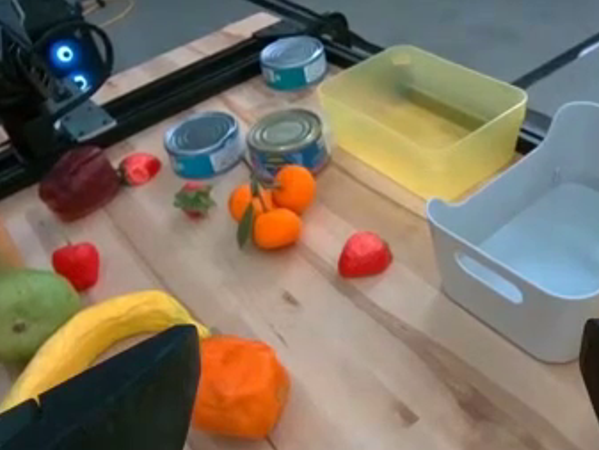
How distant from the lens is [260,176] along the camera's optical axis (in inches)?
22.89

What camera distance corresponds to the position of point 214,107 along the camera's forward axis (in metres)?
0.75

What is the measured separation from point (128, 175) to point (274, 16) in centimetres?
41.9

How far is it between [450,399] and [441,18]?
2.81 metres

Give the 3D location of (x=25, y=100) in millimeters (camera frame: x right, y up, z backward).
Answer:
(-293, 133, -658)

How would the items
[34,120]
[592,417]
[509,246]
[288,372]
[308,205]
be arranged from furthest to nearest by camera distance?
[34,120] > [308,205] > [509,246] > [288,372] > [592,417]

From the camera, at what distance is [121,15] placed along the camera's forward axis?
351.4 centimetres

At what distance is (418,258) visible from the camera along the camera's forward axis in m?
0.49

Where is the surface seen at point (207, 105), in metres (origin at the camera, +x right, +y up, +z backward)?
(-0.115, 0.151, -0.760)

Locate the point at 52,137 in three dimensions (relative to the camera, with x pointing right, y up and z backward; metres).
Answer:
(-0.279, 0.098, -0.690)

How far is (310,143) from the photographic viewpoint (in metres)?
0.58

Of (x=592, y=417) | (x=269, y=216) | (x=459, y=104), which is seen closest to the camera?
(x=592, y=417)

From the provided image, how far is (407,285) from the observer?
18.44 inches

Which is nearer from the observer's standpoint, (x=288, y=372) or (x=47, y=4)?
(x=288, y=372)

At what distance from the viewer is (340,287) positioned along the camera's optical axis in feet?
1.58

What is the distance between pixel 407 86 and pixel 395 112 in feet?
0.11

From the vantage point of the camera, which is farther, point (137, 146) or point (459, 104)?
point (137, 146)

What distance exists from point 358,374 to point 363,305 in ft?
0.22

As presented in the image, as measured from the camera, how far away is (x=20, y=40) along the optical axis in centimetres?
63.6

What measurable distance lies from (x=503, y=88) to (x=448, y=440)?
335 mm

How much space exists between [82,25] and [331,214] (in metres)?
0.38

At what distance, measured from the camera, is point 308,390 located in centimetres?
41.3

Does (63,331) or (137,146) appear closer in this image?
(63,331)
